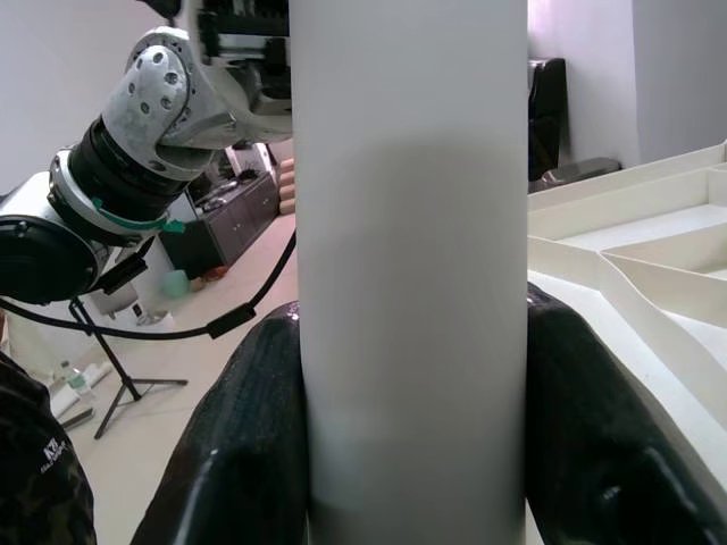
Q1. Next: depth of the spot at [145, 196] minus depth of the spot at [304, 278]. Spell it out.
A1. nineteen centimetres

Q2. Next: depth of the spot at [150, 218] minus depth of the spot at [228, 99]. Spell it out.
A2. thirteen centimetres

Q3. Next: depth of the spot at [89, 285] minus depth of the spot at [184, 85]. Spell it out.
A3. eight centimetres

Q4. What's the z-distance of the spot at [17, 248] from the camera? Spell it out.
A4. twenty-six centimetres

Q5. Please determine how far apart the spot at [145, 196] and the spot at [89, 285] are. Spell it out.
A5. eight centimetres

